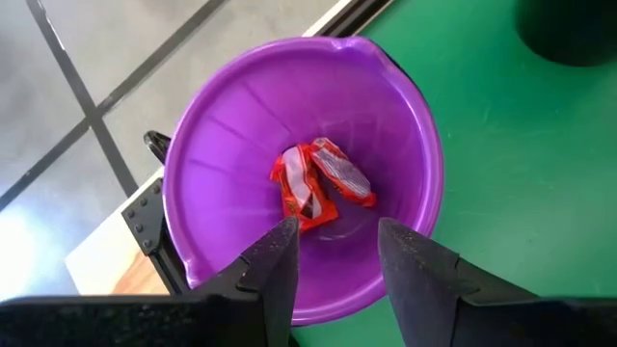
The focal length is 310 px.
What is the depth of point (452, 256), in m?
0.075
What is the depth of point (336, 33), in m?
0.317
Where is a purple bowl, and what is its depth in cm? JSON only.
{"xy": [309, 88], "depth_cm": 22.7}
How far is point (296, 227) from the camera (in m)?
0.097
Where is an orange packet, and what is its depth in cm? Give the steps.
Pixel: (307, 203)
Opposite edges: (284, 152), (316, 226)
Apparent size = sqrt((316 - 284)^2 + (226 - 152)^2) = 81 px
Actual size ≈ 7.4 cm
Depth = focal length * actual size / apparent size = 310 * 7.4 / 81 = 28.3 cm
